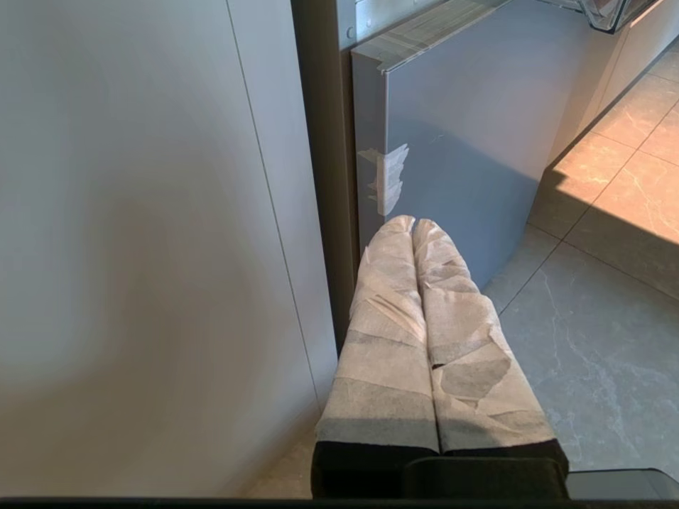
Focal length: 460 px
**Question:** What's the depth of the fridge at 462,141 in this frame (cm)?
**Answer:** 64.6 cm.

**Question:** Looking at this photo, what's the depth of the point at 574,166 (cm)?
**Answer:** 153.1 cm or so.

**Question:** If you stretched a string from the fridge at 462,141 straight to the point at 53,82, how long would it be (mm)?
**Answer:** About 488 mm.

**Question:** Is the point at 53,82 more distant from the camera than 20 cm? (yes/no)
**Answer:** yes

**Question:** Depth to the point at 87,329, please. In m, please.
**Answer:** 0.433 m or so.

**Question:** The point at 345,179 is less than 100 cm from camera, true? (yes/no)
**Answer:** yes

